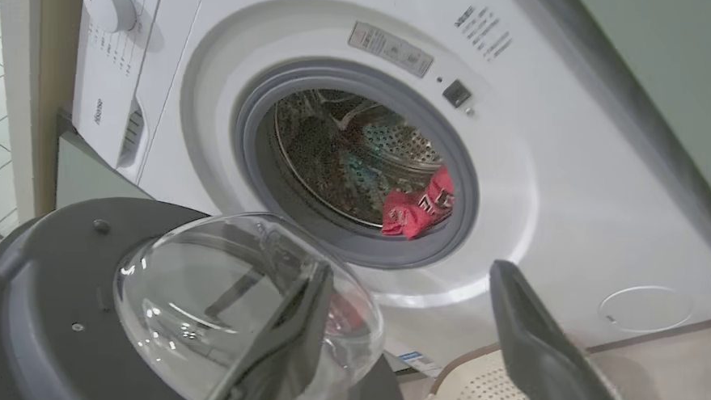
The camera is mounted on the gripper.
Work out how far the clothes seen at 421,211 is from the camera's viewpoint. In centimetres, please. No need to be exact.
67cm, roughly.

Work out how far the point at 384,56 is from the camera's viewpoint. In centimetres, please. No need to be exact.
43cm, roughly.

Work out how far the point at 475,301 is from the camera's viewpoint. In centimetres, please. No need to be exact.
62cm, roughly.

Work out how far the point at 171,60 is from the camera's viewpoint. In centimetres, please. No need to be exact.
52cm, roughly.

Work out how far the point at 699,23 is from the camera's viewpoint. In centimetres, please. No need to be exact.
30cm, roughly.

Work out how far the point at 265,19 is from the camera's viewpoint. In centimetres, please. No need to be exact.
45cm, roughly.

